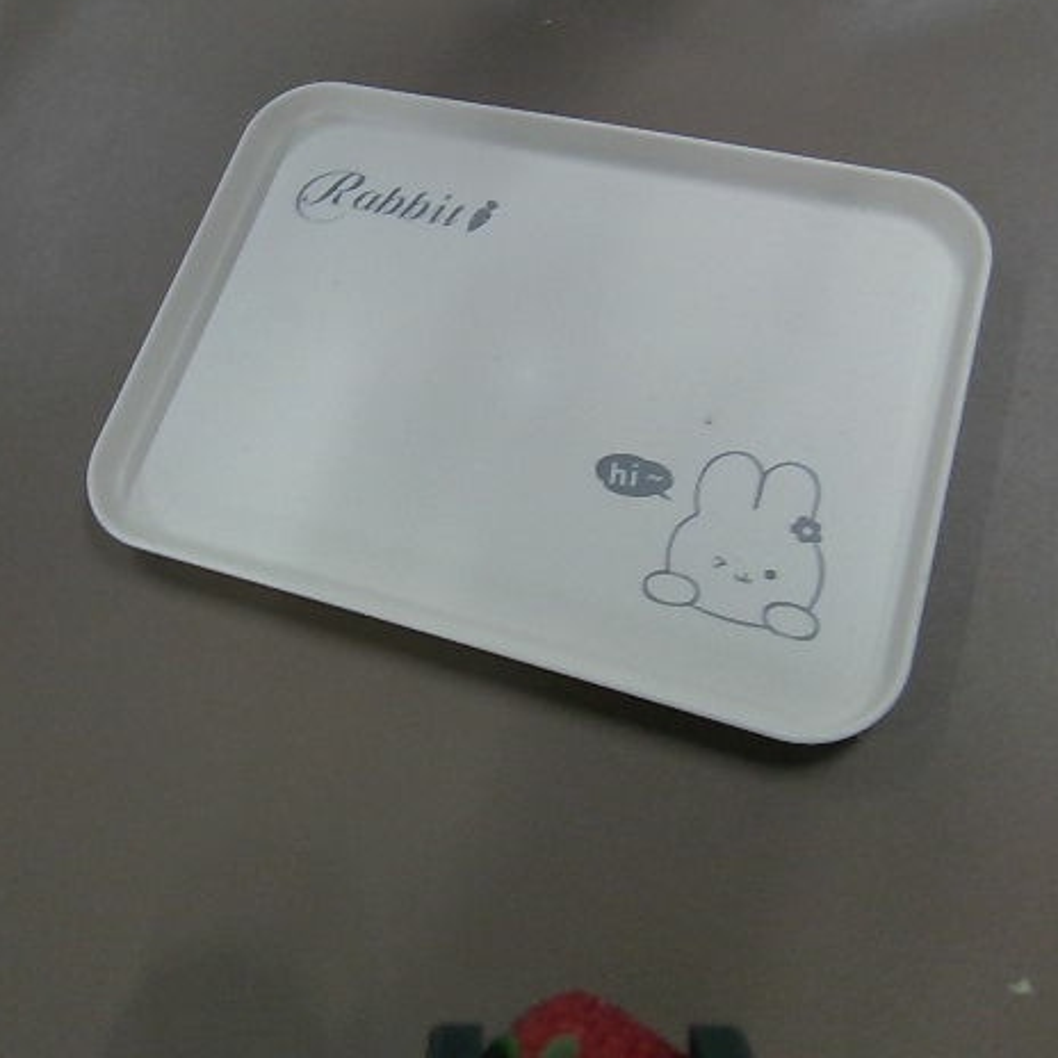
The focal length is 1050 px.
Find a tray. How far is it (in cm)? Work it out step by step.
Position in the image: (591, 402)
Endpoints: (182, 262), (944, 486)
Span in pixels = sqrt((944 - 182)^2 + (486 - 262)^2) = 794 px
True span ≈ 30.9 cm
Distance from the camera = focal length * true span / span in pixels = 1050 * 30.9 / 794 = 40.9 cm
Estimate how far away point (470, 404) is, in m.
0.41
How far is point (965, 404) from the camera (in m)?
0.38
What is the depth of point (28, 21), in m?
0.52
